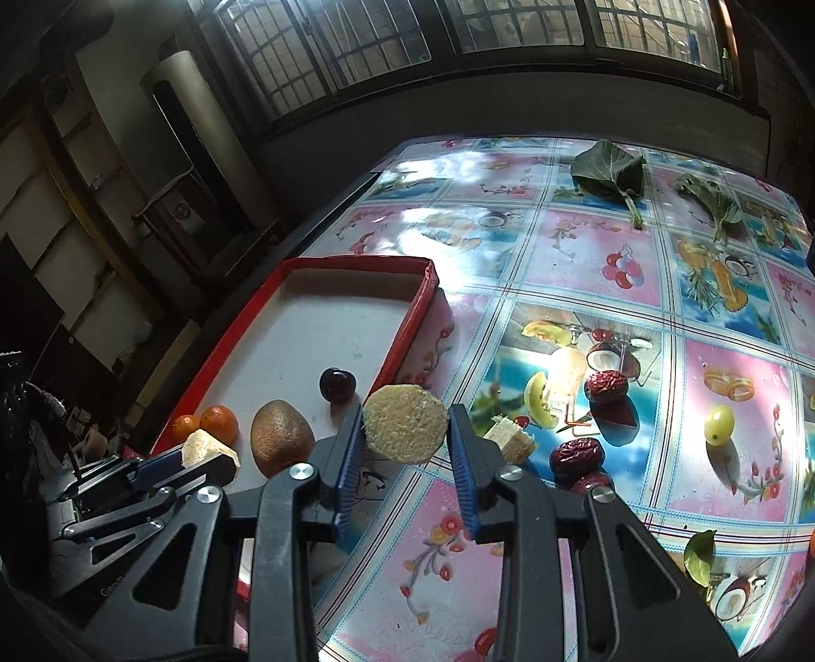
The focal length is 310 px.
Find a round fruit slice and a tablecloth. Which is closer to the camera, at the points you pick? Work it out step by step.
Round fruit slice: at (406, 424), depth ≈ 11.1 cm
Tablecloth: at (586, 265), depth ≈ 23.9 cm
Comparison: 11.1 < 23.9
Closer: round fruit slice
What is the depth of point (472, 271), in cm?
28.1
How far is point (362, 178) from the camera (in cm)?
53.6
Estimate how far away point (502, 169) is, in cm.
39.4
